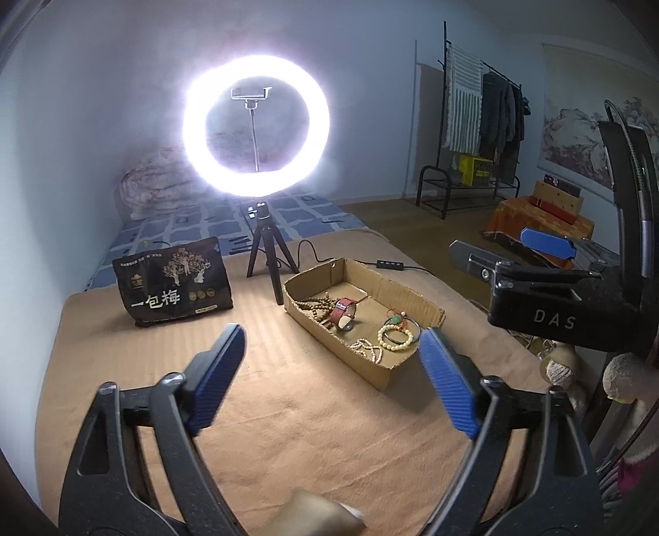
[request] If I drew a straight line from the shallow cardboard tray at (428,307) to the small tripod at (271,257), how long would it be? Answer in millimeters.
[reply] 318 mm
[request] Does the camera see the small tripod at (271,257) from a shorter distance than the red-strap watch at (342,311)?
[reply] No
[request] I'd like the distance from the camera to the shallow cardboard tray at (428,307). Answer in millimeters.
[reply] 428 mm
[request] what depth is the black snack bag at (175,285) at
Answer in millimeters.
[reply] 429 mm
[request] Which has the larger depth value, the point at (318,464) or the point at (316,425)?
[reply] The point at (316,425)
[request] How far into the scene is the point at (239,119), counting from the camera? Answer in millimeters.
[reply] 1337 mm
